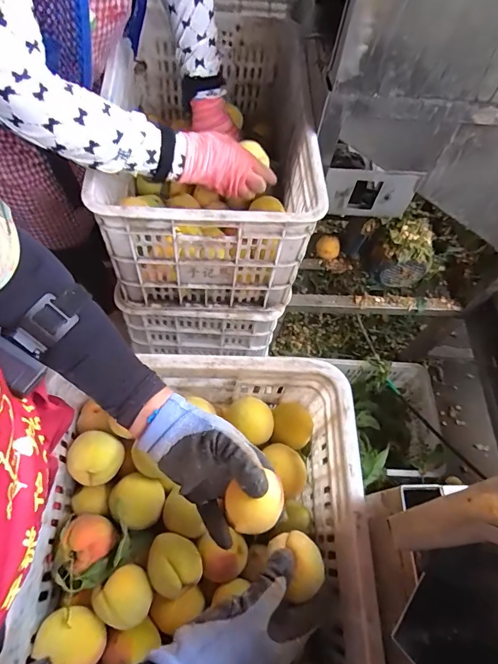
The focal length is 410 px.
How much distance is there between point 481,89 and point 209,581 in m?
0.79

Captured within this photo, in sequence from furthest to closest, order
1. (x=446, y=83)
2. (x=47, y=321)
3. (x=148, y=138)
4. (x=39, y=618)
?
(x=446, y=83)
(x=148, y=138)
(x=39, y=618)
(x=47, y=321)

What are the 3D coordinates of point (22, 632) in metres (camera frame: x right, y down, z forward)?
(-0.212, 0.281, 0.362)

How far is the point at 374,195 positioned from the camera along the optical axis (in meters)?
0.86

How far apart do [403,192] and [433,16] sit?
0.33m

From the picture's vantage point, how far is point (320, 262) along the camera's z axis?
1261mm

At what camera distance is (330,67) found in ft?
2.05

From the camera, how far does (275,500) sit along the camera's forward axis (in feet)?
1.19

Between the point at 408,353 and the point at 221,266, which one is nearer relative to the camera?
the point at 221,266

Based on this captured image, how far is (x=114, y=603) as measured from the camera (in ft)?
1.32

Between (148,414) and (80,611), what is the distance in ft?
0.75

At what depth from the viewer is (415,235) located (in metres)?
1.10

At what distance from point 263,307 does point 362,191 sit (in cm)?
31.3

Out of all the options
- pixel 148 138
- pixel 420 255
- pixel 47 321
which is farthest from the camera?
pixel 420 255

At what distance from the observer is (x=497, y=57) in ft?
1.96

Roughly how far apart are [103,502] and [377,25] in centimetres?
69.7

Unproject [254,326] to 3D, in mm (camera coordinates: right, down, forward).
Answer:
(11, -11, 901)

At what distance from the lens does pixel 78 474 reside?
1.564ft

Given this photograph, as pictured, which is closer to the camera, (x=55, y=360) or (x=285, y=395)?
(x=55, y=360)

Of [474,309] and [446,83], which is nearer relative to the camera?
[446,83]

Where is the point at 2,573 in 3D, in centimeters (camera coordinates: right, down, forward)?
(-16.1, 15.8, 25.5)

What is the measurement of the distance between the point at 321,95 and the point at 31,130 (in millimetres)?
438

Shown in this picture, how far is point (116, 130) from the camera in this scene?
533 mm
